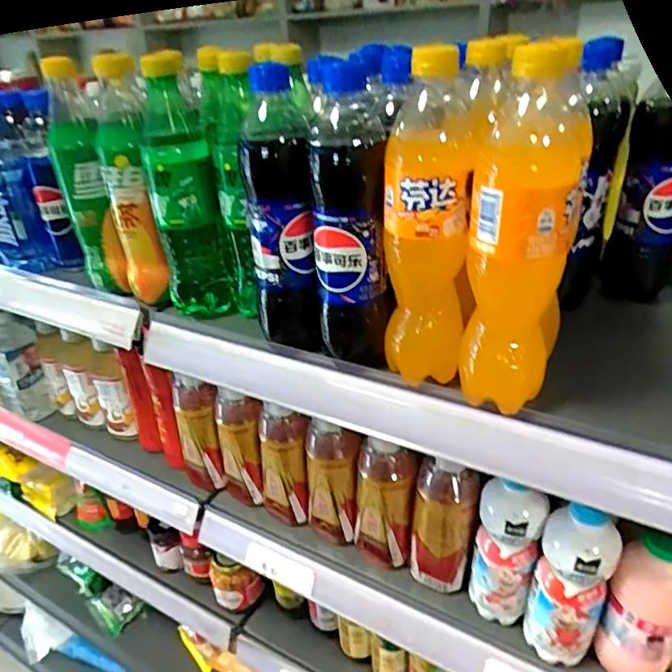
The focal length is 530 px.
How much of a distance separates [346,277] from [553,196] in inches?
6.41

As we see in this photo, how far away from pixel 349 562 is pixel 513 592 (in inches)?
7.55

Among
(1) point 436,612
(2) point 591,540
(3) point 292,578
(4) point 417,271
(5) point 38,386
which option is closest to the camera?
(4) point 417,271

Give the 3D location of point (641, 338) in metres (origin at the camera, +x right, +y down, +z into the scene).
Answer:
(0.320, 0.002, 0.558)

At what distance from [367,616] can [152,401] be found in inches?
15.74

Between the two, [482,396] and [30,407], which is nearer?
[482,396]

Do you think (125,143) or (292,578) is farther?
(292,578)

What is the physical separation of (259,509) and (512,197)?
0.536 meters

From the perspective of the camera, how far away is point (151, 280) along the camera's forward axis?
0.562 metres

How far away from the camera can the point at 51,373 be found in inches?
33.33

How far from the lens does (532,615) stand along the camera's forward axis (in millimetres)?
521

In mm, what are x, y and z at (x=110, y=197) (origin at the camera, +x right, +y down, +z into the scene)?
(-225, -138, 532)

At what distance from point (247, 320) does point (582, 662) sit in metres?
0.476

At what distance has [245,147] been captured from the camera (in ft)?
1.374

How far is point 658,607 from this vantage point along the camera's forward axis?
453 millimetres

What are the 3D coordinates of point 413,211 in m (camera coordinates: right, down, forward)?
(0.053, -0.084, 0.361)

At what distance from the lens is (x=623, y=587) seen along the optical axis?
18.29 inches

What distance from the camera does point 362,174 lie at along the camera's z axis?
388 millimetres

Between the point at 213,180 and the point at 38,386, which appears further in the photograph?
the point at 38,386

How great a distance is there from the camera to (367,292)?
0.424m

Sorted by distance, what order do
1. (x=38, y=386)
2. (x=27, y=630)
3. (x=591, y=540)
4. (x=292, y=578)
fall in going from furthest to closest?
(x=27, y=630)
(x=38, y=386)
(x=292, y=578)
(x=591, y=540)

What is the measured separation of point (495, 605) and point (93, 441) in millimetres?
645

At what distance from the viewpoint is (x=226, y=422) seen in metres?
0.664
